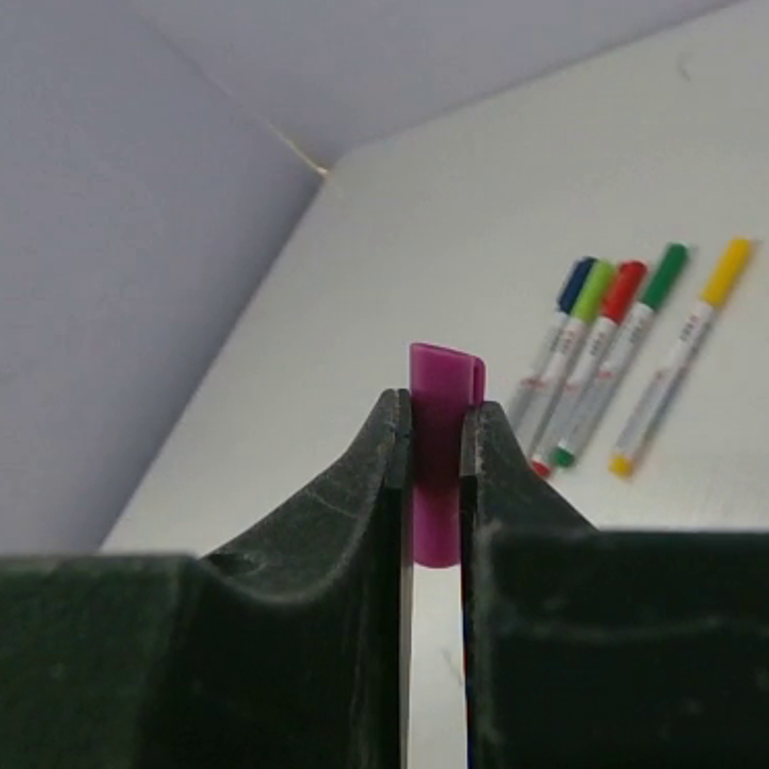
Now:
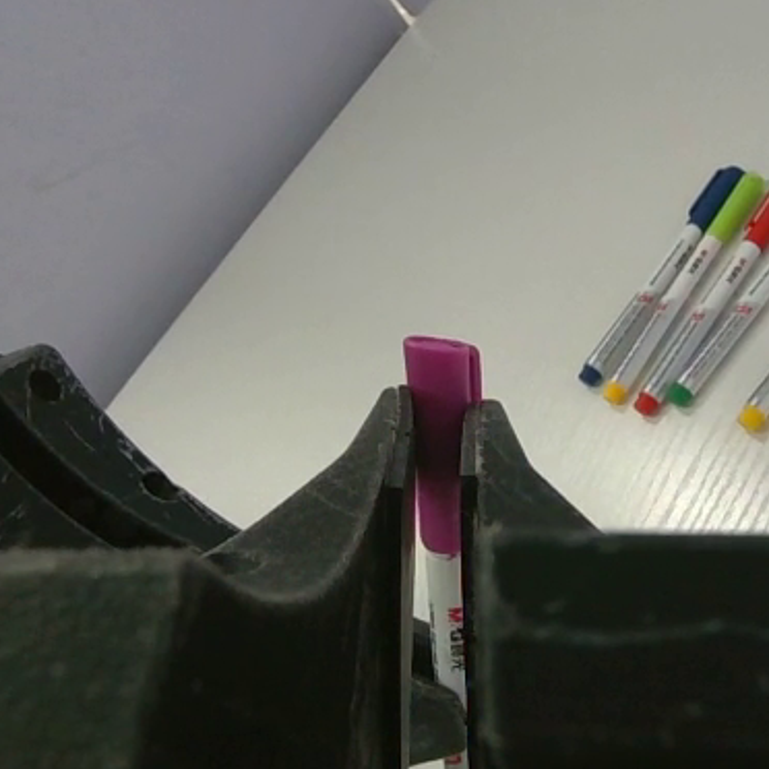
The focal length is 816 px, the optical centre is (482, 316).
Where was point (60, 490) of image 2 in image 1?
moved
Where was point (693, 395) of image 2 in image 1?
[573, 456]
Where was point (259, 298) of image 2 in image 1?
[215, 445]
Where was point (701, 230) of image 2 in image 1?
[567, 315]
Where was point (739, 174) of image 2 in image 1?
[592, 262]
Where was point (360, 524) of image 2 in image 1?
on the gripper
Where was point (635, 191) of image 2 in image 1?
[517, 292]
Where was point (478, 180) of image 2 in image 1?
[391, 305]
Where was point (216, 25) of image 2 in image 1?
[150, 208]
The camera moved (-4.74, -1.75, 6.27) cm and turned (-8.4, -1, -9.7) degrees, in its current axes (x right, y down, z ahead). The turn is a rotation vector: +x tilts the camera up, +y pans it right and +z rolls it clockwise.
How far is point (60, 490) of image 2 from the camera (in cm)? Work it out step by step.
Match in image 1: it moved, so can't triangulate
Depth by eye ≈ 16.4 cm
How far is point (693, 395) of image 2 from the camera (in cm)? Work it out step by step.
Match in image 1: (573, 456)
Lens distortion: small
With the camera's turn undone = (573, 456) rotated by (8.4, 1, 9.7) degrees = (571, 350)
Disparity in x = 571 - 693 = -122 px
Pixels from centre = 571 - 482 = 89 px
Depth = (focal length * move right - pixels from centre * move ahead) / disparity = (816 * (-4.74) - 89 * 6.27) / (-122) = (-3867.84 - 558.03) / (-122) = -4425.87 / (-122) = 36.3 cm
